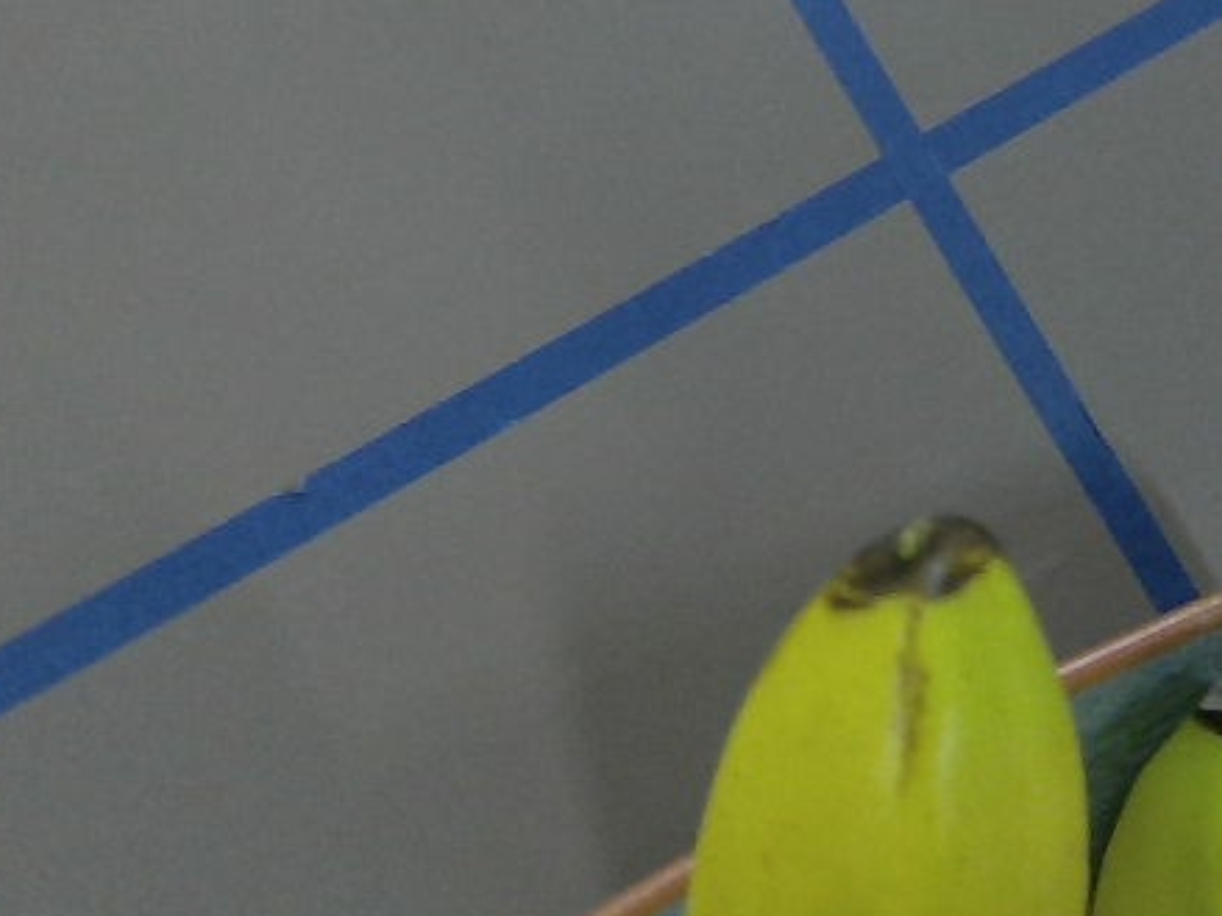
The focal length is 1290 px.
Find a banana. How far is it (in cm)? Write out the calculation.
Pixel: (894, 811)
Edge pixels: (727, 737), (1075, 737)
Span in pixels = 1075 − 727 = 348 px
Actual span ≈ 4.1 cm
Distance = focal length × actual span ÷ span in pixels = 1290 × 4.1 ÷ 348 = 15.2 cm
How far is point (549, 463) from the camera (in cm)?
24.2
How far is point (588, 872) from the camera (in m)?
0.231
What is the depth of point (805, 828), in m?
0.144
